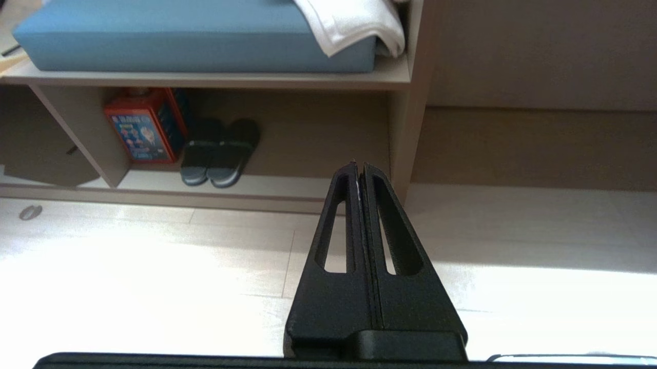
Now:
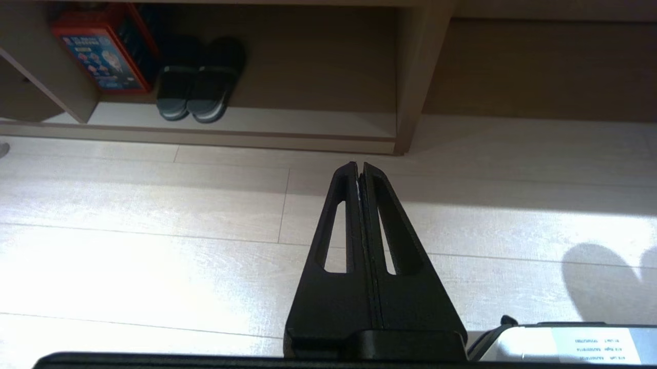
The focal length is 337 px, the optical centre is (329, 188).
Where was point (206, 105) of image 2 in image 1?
[223, 172]
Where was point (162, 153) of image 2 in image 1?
[179, 215]
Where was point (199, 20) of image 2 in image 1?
[222, 106]
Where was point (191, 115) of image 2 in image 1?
[209, 180]
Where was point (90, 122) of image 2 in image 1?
[120, 186]
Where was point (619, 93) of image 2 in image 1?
[584, 166]
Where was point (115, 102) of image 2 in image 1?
[144, 170]
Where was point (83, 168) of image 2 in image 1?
[105, 228]
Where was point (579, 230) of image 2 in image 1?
[566, 285]
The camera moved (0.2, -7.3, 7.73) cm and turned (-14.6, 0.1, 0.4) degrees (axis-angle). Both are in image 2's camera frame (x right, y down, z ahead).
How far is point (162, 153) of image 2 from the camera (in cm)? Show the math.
Match in image 1: (179, 215)
Lens distortion: small
Without the rotation = (179, 215) rotated by (14.6, -0.1, -0.4) degrees = (176, 130)
Shift in y = 130 - 153 = -23 px
Pixels from centre = 130 - 188 = -58 px
Depth = (focal length × move down - pixels from centre × move ahead) / shift = (337 × (-7.3) - (-58) × 7.73) / (-23) = (-2460.1 - (-448.34)) / (-23) = -2011.76 / (-23) = 87.5 cm
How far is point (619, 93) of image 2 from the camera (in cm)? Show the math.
Match in image 1: (584, 166)
Lens distortion: small
Without the rotation = (584, 166) rotated by (14.6, -0.1, -0.4) degrees = (596, 74)
Shift in x = 596 - 619 = -23 px
Pixels from centre = 596 - 329 = 267 px
Depth = (focal length × move right - pixels from centre × move ahead) / shift = (337 × 0.2 - 267 × 7.73) / (-23) = (67.4 - 2063.91) / (-23) = -1996.51 / (-23) = 86.8 cm
